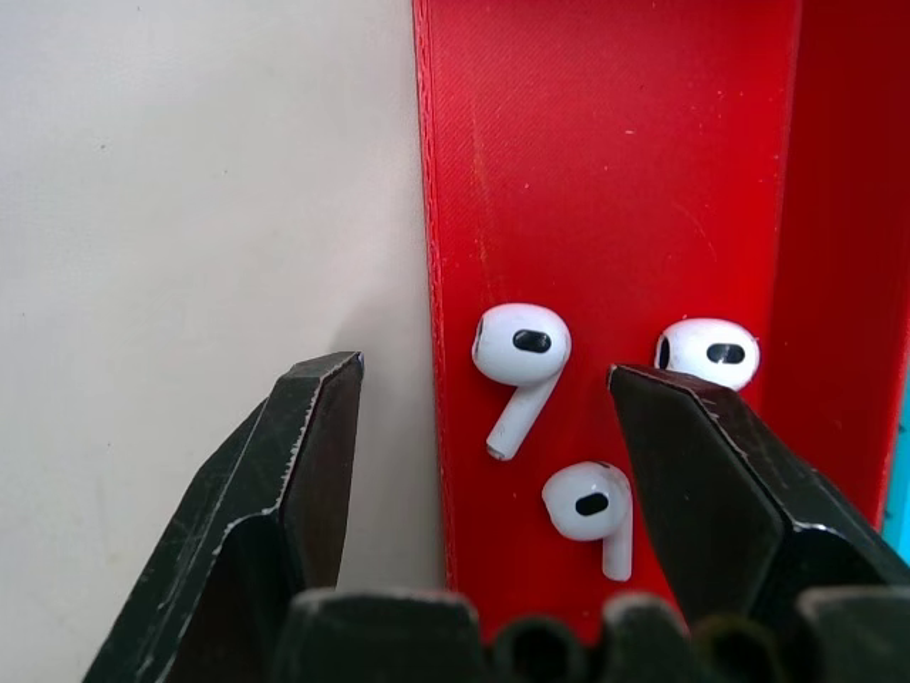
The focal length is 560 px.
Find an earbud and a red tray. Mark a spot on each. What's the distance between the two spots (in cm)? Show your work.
Earbud: at (522, 342), depth ≈ 10.0 cm
Red tray: at (607, 138), depth ≈ 10.8 cm
Difference in the image plane ≈ 4.3 cm
Depth difference = 10.8 - 10.0 = 0.8 cm
Total distance = √(difference in the image plane² + depth difference²) = √(4.3² + 0.8²) = 4.4 cm
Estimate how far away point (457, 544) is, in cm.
11.3
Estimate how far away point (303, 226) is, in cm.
10.5
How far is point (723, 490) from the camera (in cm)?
6.8
